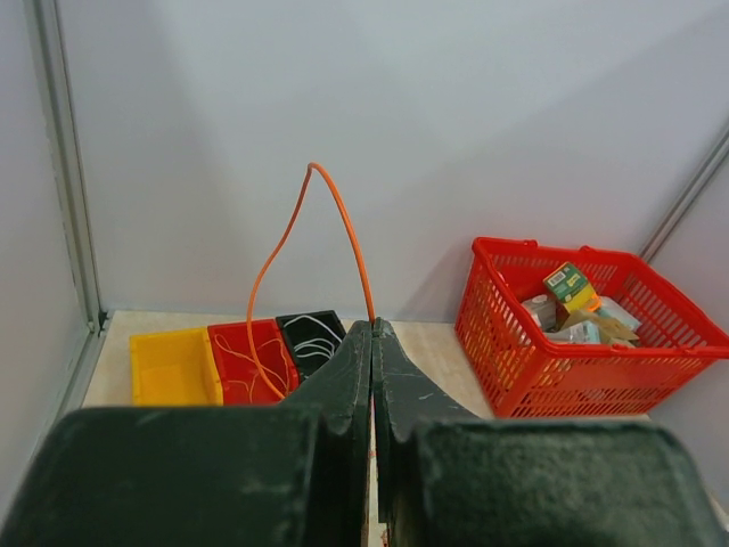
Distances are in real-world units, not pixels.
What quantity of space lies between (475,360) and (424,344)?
11.6 centimetres

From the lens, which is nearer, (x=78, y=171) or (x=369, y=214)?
(x=78, y=171)

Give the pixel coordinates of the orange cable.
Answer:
(310,165)

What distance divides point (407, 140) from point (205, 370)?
0.52m

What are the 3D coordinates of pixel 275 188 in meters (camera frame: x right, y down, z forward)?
(-0.167, -0.150, 0.782)

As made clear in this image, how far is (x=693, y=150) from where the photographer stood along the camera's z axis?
919mm

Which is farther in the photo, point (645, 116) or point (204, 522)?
point (645, 116)

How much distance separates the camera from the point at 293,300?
950 mm

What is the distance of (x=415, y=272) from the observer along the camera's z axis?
973mm

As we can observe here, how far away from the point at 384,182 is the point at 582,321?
521 millimetres

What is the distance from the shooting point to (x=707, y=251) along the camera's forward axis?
0.94 metres

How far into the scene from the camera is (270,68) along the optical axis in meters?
0.66

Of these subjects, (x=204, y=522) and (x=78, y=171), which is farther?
(x=78, y=171)

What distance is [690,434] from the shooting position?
36.93 inches

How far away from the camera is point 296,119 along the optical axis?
0.71 m

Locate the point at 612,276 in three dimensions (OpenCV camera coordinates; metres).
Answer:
(0.580, 0.005, 1.060)

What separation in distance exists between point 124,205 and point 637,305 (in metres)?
1.08

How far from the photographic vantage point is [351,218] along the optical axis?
2.800ft
